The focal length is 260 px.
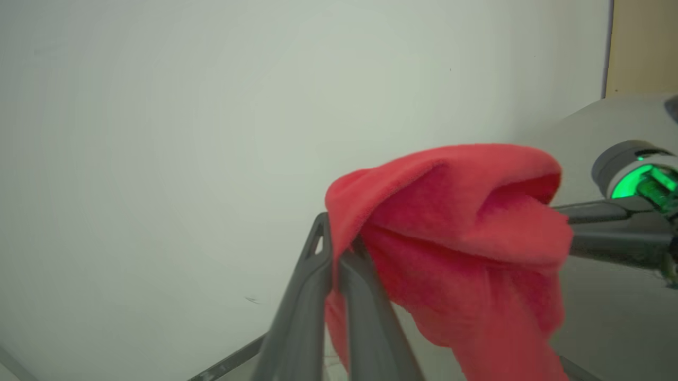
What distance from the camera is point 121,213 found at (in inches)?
20.51

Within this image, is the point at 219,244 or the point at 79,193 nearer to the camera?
the point at 79,193

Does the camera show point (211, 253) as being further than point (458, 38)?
No

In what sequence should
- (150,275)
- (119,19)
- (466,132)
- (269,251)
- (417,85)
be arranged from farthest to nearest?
(466,132) > (417,85) > (269,251) > (150,275) > (119,19)

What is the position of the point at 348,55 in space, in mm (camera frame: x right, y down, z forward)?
(23, -390, 671)

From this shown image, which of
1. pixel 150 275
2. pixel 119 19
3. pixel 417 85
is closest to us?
pixel 119 19

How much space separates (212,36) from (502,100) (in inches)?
41.89

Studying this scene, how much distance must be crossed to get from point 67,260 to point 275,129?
51.4cm

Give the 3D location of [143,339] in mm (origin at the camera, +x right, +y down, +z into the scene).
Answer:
(-467, 327, 588)

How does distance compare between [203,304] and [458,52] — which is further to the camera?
[458,52]

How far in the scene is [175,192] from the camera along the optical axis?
56.1 cm

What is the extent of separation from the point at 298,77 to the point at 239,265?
50.2 cm

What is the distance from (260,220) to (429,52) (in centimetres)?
72.1

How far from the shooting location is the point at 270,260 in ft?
2.317

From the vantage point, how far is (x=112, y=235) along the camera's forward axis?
52.0 cm

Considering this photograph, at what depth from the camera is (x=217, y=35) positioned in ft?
1.730

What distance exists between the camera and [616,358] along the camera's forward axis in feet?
1.127

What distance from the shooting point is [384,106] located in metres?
0.765

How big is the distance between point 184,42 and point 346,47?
37.9 cm

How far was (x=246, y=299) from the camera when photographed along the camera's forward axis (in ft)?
2.281

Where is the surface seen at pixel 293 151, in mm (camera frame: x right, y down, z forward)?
(-120, -134, 667)

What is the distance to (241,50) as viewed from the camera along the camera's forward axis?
0.555 metres

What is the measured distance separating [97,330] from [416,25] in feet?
3.716
